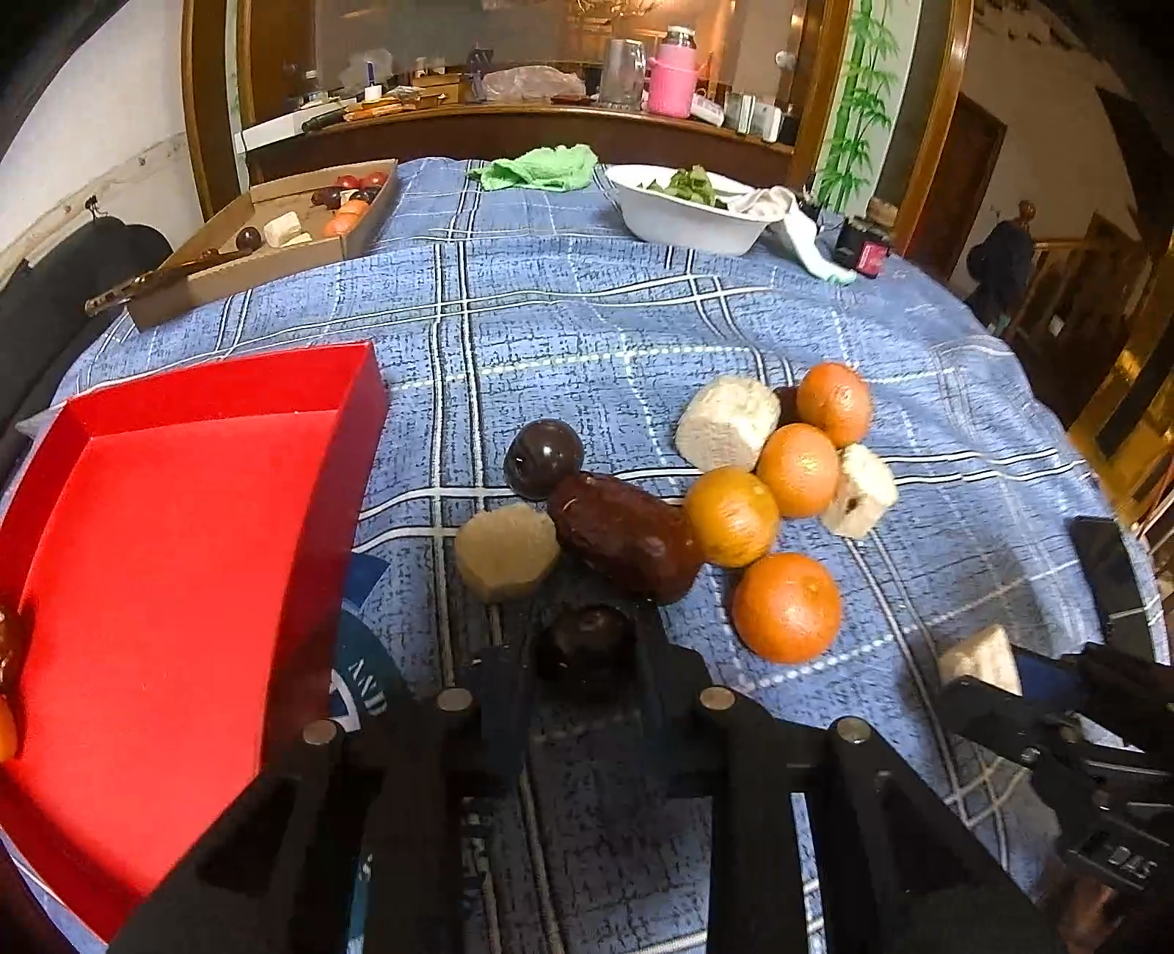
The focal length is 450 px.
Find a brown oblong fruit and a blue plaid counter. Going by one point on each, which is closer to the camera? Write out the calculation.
Brown oblong fruit: at (624, 538), depth ≈ 12.4 cm
Blue plaid counter: at (588, 309), depth ≈ 23.9 cm
Depths: 12.4 < 23.9
Closer: brown oblong fruit
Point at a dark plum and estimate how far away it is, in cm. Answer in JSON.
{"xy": [544, 459], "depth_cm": 14.3}
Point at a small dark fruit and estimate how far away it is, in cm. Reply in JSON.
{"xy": [588, 643], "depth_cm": 10.6}
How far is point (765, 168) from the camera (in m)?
0.607
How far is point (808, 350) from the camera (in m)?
0.249
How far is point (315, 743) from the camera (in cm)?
6.1
